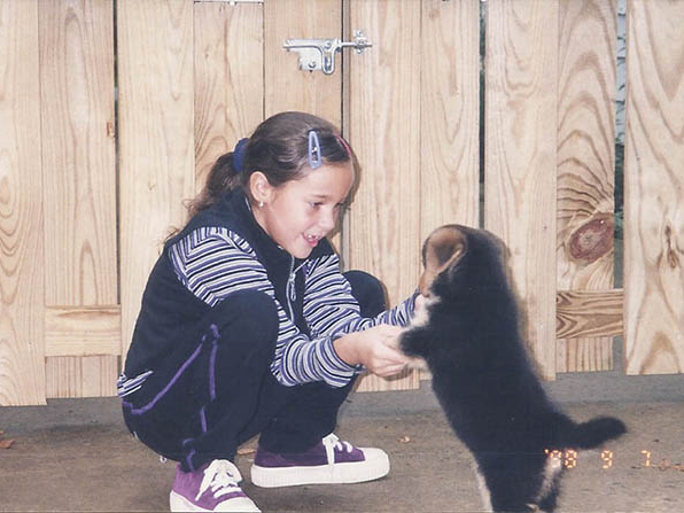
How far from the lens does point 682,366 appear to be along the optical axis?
12.9 feet

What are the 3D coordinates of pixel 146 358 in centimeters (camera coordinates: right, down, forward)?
(-54, 28, 298)

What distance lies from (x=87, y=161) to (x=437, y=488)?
1.56 meters

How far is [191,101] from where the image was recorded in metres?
3.57

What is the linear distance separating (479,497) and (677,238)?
141 centimetres

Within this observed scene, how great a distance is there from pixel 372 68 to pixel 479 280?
1158mm

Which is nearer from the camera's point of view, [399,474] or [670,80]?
[399,474]

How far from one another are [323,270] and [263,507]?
2.35 ft

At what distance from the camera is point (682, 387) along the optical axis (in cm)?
422

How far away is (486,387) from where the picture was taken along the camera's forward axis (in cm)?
273

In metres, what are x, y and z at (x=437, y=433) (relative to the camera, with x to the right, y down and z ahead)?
(0.32, 0.59, 3.61)

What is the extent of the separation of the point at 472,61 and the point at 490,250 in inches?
44.4

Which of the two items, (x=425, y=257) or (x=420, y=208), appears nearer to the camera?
(x=425, y=257)

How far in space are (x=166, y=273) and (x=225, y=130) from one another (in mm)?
783

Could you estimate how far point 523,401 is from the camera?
274cm

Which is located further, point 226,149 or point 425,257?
point 226,149

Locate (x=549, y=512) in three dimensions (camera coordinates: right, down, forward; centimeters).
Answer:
(53, 65, 277)

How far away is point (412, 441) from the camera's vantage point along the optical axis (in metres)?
3.53

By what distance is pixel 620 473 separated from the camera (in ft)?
10.4

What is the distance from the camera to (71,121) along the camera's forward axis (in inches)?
140

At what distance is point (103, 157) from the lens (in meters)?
3.57
